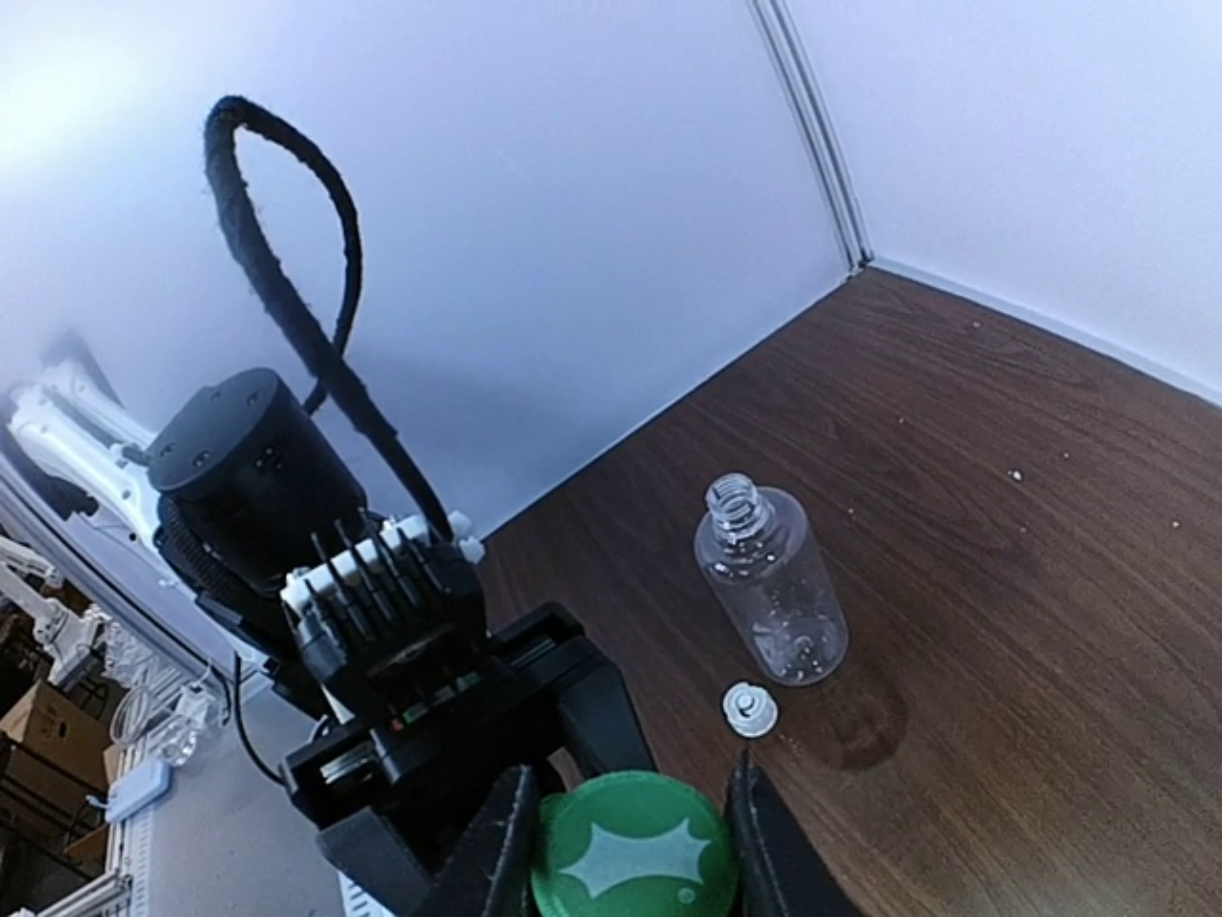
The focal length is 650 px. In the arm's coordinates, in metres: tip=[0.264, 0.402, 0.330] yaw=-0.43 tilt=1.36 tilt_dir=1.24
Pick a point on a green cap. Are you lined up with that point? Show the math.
Green cap: pixel (634, 841)
Where the gripper would land, going straight down: (630, 802)
Offset right in the image ≈ 0.005 m
Offset up in the image ≈ -0.010 m
Image right, in the arm's axes = (cos(yaw), sin(yaw)) = (cos(-0.43), sin(-0.43)) = (0.909, -0.417)
Image up, in the arm's axes = (-sin(yaw), cos(yaw)) = (0.417, 0.909)
Move = offset right × image right + offset up × image up = 0.005 × (0.909, -0.417) + (-0.010) × (0.417, 0.909) = (0.000, -0.011) m
New position = tip + move = (0.264, 0.402) + (0.000, -0.011) = (0.264, 0.391) m
Distance to move = √(0.000² + (-0.011)²) = 0.011 m
Lined up (within 0.02 m)? 0.011 < 0.02, so yes
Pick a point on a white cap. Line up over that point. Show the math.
White cap: pixel (749, 707)
Where the gripper would land, going straight down: (630, 802)
Offset right in the image ≈ -0.043 m (as if seen from straight overhead; perspective puts the point's pixel right of the landing spot)
Offset up in the image ≈ 0.180 m
Image right, in the arm's axes = (cos(yaw), sin(yaw)) = (cos(-0.43), sin(-0.43)) = (0.909, -0.417)
Image up, in the arm's axes = (-sin(yaw), cos(yaw)) = (0.417, 0.909)
Move = offset right × image right + offset up × image up = -0.043 × (0.909, -0.417) + 0.180 × (0.417, 0.909) = (0.036, 0.182) m
New position = tip + move = (0.264, 0.402) + (0.036, 0.182) = (0.300, 0.584) m
Distance to move = √(0.036² + 0.182²) = 0.186 m
Lined up before the move (within 0.02 m)? 0.186 ≥ 0.02, so no
